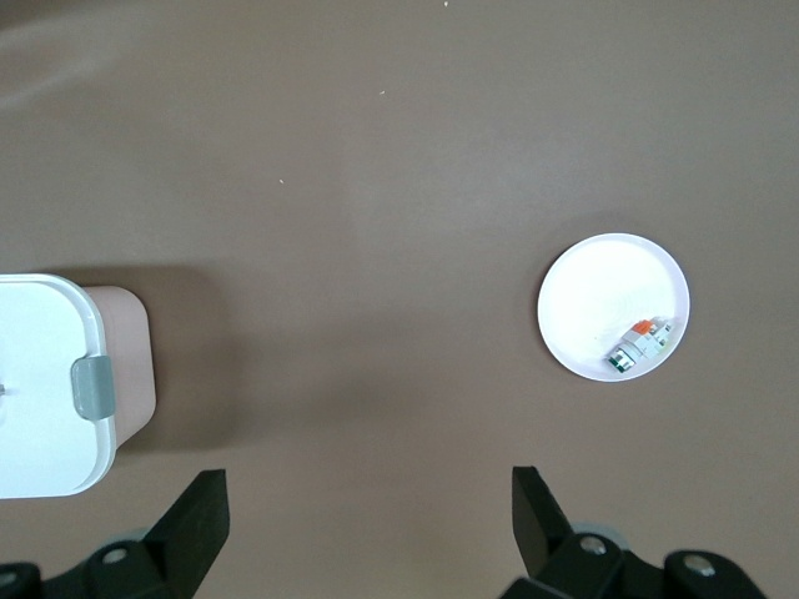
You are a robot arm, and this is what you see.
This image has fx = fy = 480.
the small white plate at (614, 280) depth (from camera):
60.1 centimetres.
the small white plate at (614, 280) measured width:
18.4 centimetres.
